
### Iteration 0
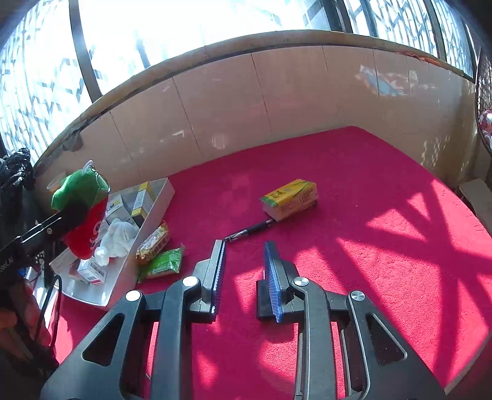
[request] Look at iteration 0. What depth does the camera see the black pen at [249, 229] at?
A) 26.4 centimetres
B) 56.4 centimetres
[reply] A

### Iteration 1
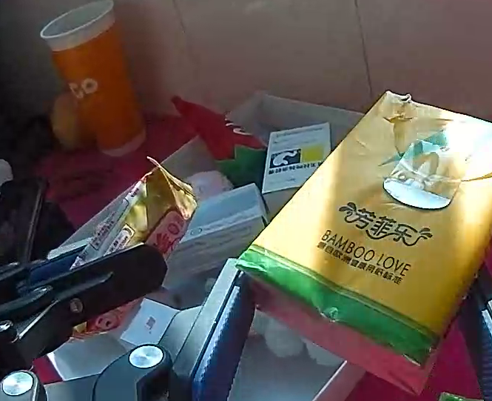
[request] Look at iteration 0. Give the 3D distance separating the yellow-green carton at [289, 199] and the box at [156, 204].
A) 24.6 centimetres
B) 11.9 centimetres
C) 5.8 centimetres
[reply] A
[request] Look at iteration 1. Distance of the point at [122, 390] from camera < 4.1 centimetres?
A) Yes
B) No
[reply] B
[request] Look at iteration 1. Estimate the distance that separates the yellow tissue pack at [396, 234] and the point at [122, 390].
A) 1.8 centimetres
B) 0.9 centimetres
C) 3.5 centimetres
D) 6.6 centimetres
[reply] D
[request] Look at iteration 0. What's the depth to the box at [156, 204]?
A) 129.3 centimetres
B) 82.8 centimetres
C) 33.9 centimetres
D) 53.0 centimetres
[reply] C
